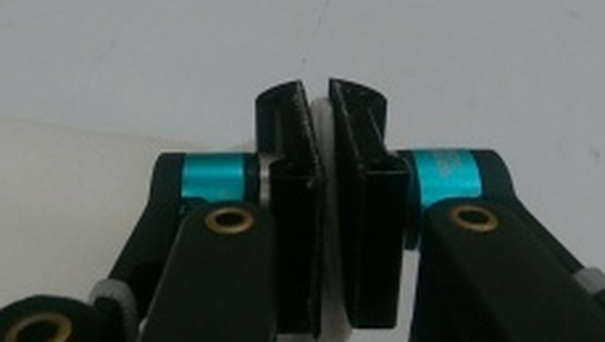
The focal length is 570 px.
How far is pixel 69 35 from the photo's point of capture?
205 mm

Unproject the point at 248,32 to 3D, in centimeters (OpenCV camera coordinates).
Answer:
(-2.0, -5.1, 20.9)

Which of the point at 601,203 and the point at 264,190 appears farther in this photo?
the point at 601,203

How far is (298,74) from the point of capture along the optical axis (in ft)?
0.653

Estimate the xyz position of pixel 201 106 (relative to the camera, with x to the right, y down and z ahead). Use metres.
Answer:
(-0.034, -0.022, 0.189)

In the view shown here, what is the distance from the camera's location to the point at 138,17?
0.211 m

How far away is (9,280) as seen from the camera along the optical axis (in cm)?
15.3

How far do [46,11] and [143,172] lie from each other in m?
0.088

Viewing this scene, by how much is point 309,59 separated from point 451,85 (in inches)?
1.96

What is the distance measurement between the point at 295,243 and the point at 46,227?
0.107 m

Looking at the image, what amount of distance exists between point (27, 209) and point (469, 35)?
16.2 cm

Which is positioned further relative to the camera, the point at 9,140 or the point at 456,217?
the point at 9,140

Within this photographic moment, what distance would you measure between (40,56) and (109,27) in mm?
27

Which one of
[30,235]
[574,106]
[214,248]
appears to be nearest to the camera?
[214,248]

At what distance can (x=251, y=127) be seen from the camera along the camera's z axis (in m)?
0.186

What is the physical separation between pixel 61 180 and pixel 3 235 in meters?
0.023

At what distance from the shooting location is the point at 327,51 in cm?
20.6

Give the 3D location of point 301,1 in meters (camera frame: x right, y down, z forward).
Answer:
(-0.001, -0.066, 0.219)

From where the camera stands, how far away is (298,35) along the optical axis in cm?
20.9

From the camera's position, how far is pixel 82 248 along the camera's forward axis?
0.159 m

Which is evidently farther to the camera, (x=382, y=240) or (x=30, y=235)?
(x=30, y=235)

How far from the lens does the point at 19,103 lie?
0.187 m

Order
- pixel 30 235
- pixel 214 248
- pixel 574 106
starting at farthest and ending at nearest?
pixel 574 106 > pixel 30 235 > pixel 214 248
